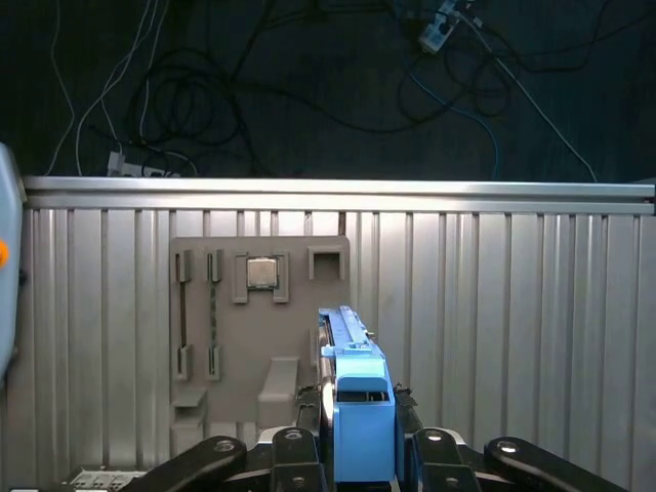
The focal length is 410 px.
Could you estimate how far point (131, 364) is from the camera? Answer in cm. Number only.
47.2
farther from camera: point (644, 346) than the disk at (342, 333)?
Yes
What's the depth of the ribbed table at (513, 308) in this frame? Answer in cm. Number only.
48.3
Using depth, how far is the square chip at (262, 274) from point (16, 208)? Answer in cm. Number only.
27.3
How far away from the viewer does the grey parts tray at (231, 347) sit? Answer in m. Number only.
0.468
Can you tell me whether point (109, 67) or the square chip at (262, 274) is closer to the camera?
square chip at (262, 274)
